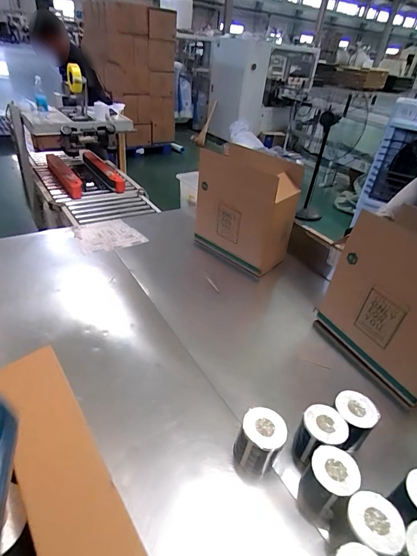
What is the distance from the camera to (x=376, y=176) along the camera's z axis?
2.20 meters

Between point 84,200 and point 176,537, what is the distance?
7.550ft

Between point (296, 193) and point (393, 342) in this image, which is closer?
point (393, 342)

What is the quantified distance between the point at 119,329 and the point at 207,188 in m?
0.66

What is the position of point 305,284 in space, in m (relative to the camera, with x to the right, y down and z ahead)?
(0.388, 0.026, 1.328)

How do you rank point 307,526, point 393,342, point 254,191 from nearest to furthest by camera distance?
point 307,526 < point 393,342 < point 254,191

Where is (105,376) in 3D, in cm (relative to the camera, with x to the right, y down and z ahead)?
(-30.1, 29.0, 97.0)

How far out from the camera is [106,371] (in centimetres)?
98.5

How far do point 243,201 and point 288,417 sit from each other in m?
0.81

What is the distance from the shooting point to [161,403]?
35.11 inches

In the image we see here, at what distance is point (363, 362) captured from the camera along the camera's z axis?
1.00 meters

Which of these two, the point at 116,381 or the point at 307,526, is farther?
the point at 116,381

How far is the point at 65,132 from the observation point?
2.03 meters

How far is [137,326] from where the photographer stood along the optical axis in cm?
112.4

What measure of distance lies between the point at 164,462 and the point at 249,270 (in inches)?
32.14

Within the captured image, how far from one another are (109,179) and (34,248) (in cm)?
113.8

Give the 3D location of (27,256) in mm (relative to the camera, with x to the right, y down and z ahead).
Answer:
(-741, -88, 1359)

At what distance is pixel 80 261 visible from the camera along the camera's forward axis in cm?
137.6

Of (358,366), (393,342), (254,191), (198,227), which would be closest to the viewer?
(393,342)

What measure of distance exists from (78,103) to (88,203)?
2.230 feet

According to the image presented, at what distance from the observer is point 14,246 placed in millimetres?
1373

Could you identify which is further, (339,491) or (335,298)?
(335,298)

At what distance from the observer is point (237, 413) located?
0.82 metres
